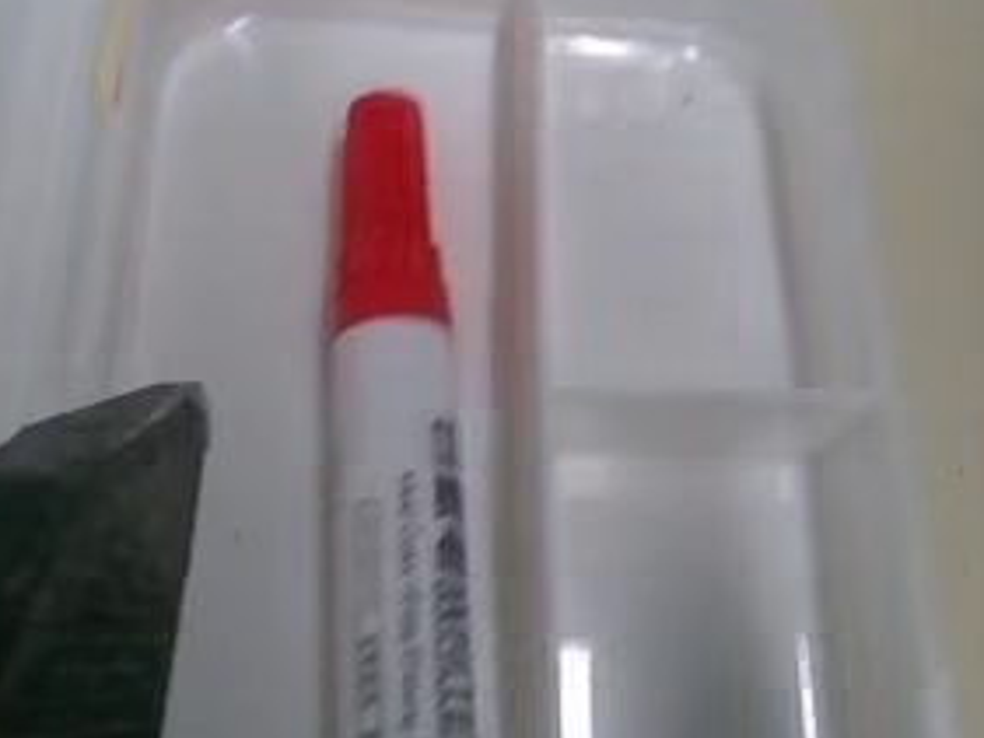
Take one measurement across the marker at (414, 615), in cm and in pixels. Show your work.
Real size ≈ 1.6 cm
Edge pixels: (334, 616), (478, 615)
Apparent size = √((478 − 334)² + (616 − 615)²) = 144 px
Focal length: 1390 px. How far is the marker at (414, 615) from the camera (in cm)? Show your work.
Depth = focal length × real size / apparent size = 1390 × 1.6 / 144 = 15.4 cm
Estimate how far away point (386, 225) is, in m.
0.166
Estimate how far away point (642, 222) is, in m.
0.178
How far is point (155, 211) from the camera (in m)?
0.169
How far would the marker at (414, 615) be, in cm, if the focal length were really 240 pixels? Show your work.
Depth = focal length × real size / apparent size = 240 × 1.6 / 144 = 2.7 cm
